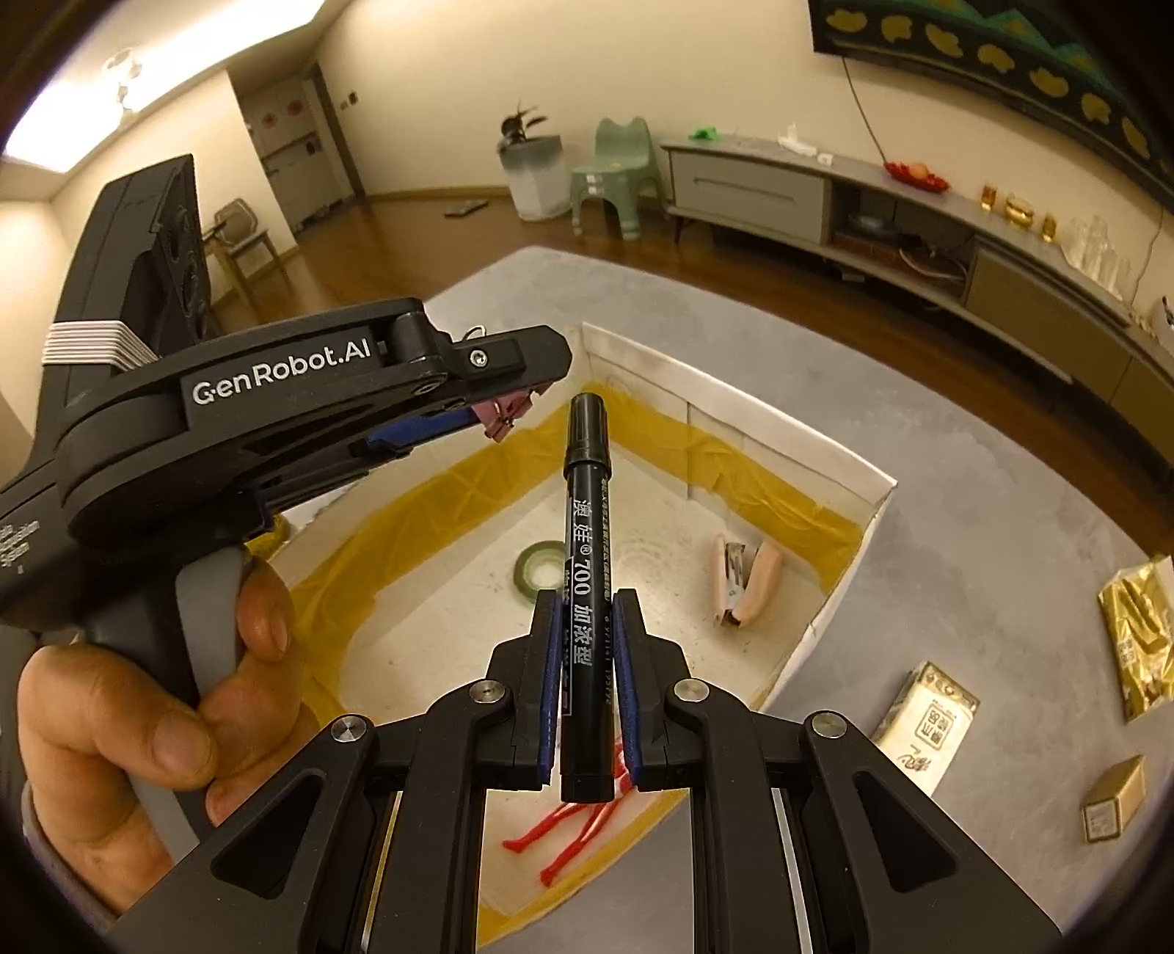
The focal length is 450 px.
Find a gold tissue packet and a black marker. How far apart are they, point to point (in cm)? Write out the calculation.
Gold tissue packet: at (923, 730), depth ~ 17.5 cm
Black marker: at (588, 730), depth ~ 9.9 cm
Difference across the image ~ 21.1 cm
Depth difference = 17.5 - 9.9 = 7.6 cm
Distance = sqrt(difference across the image**2 + depth difference**2) = sqrt(21.1**2 + 7.6**2) = 22.4 cm
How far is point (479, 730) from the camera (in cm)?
7.1
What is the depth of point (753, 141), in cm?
122.5
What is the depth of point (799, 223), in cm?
115.5
